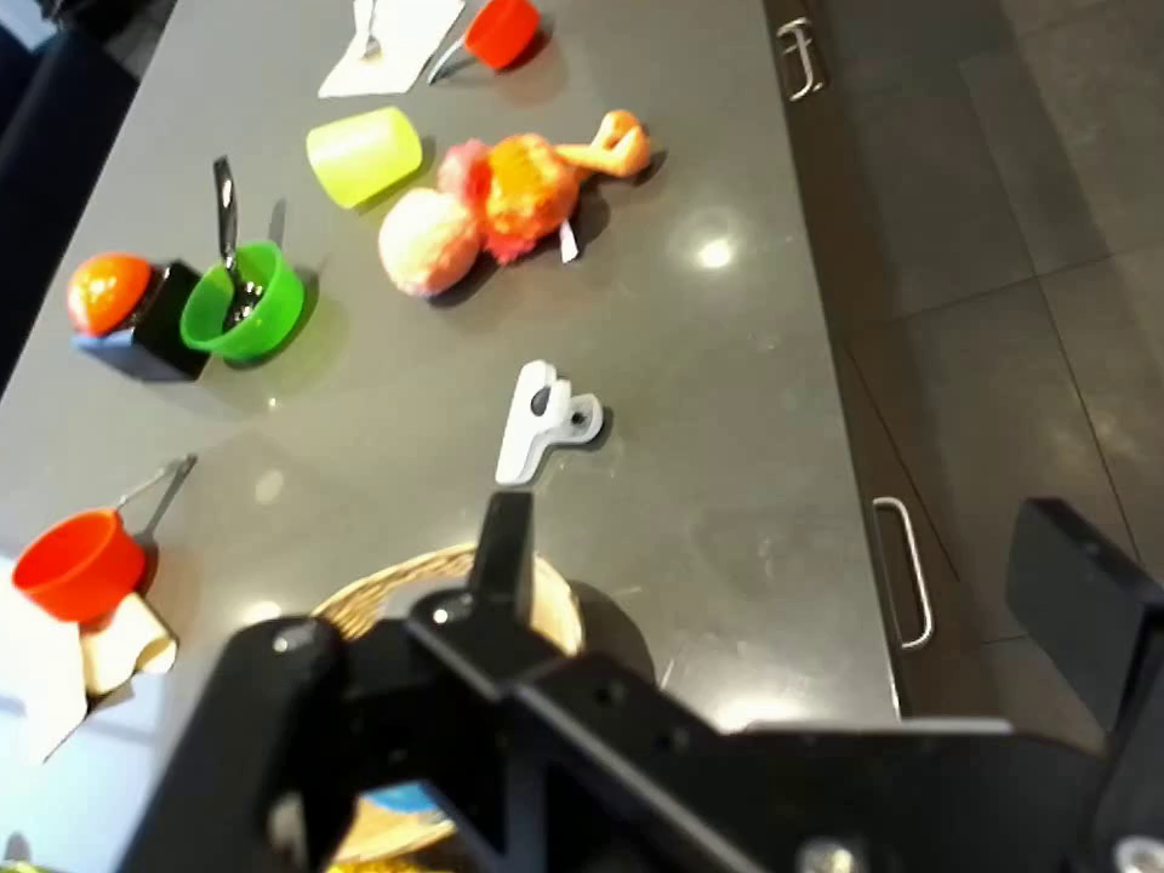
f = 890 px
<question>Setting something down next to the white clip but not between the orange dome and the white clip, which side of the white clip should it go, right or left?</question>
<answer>right</answer>
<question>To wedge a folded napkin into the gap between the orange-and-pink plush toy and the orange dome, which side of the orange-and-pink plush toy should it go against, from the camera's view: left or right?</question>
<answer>left</answer>
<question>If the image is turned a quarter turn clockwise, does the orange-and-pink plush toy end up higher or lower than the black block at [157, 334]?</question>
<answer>lower</answer>
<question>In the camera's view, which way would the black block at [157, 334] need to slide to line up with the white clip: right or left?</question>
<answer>right</answer>
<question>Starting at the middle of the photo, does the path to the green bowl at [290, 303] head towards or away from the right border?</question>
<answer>away from</answer>
